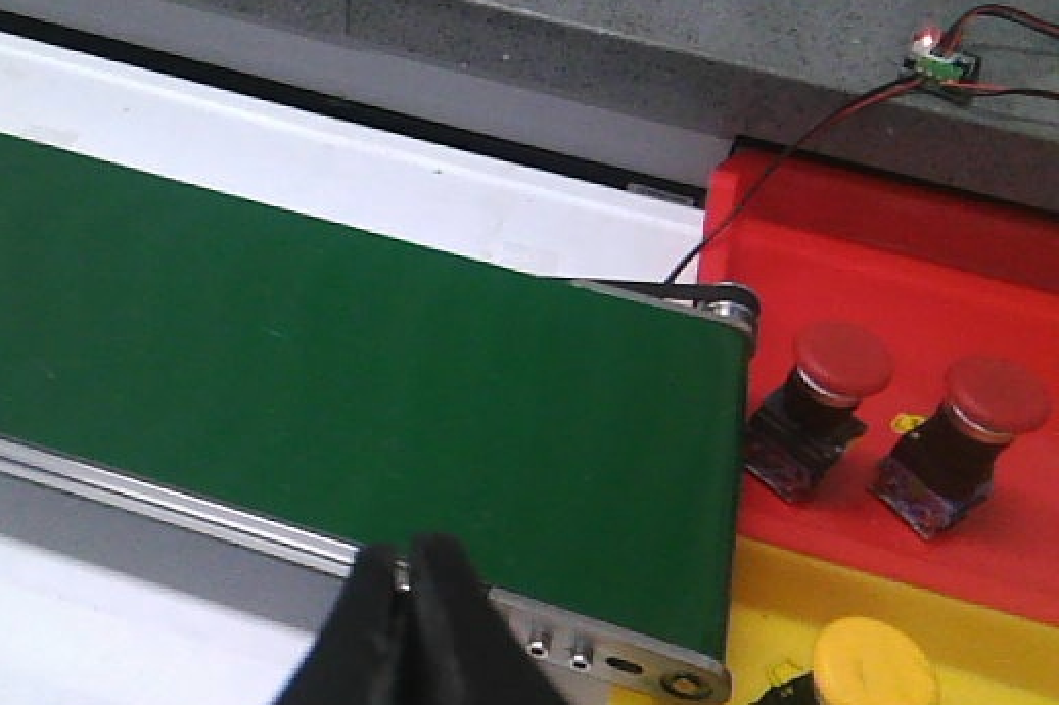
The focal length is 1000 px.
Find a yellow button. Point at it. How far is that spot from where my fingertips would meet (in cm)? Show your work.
Where the fingertips would meet: at (424, 622), depth ~ 11.7 cm
Yellow button: at (876, 681), depth ~ 30.2 cm
Ahead = object depth - fingertip depth = 30.2 - 11.7 = 18.5 cm
Right of the fingertips ~ 13.9 cm
Down from the fingertips ~ 6.8 cm
Distance = sqrt(ahead**2 + right**2 + down**2) = sqrt(18.5**2 + 13.9**2 + 6.8**2) = 24.1 cm
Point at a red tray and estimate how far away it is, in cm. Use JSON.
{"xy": [951, 276], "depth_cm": 54.2}
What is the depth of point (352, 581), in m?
0.101
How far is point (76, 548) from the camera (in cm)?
39.8
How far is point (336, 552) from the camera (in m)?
0.333
